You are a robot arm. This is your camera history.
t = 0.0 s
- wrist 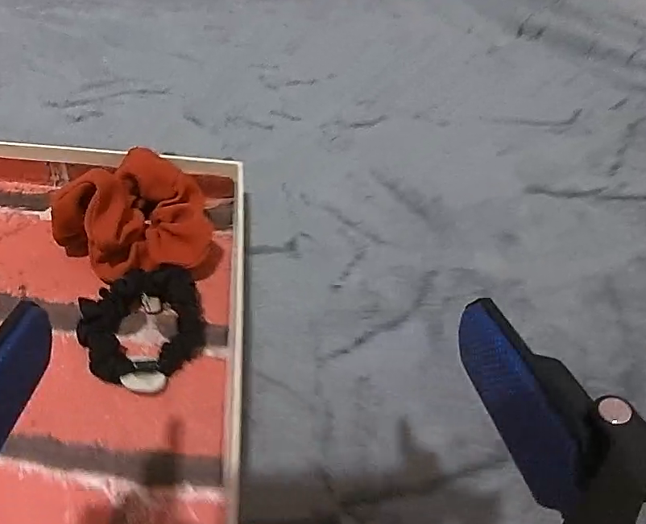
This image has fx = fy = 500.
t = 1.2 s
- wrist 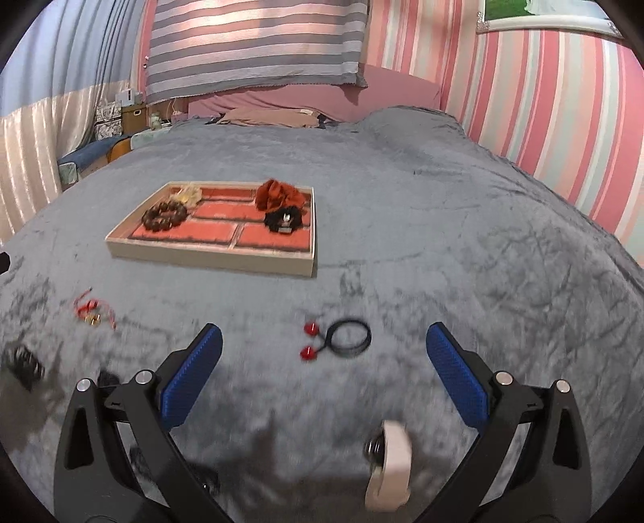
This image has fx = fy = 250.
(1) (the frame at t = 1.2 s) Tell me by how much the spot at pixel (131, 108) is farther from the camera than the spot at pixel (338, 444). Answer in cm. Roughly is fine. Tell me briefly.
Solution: Roughly 120 cm farther from the camera.
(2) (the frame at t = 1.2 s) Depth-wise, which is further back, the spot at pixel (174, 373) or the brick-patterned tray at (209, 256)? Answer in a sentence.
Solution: The more distant is the brick-patterned tray at (209, 256).
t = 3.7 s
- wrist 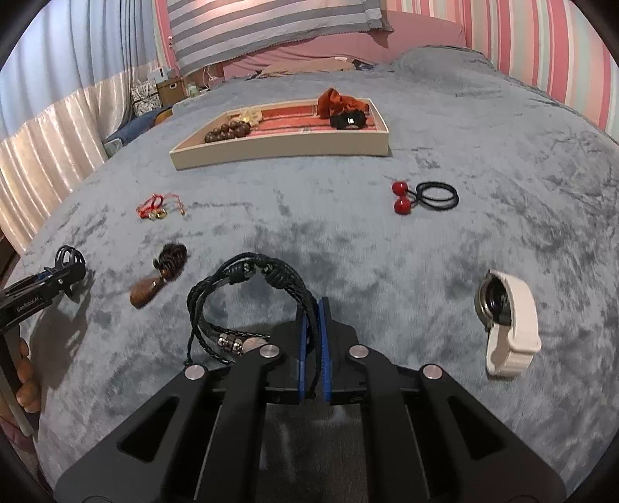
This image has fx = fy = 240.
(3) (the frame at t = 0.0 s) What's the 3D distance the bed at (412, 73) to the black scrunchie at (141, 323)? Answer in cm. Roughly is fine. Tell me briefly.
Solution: Around 36 cm, point to point.
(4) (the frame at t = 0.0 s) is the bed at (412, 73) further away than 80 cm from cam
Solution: nope
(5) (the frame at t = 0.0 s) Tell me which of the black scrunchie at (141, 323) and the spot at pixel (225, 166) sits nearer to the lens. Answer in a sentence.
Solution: That would be the black scrunchie at (141, 323).
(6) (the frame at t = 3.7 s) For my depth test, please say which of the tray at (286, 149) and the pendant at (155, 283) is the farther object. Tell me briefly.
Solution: Probably the tray.
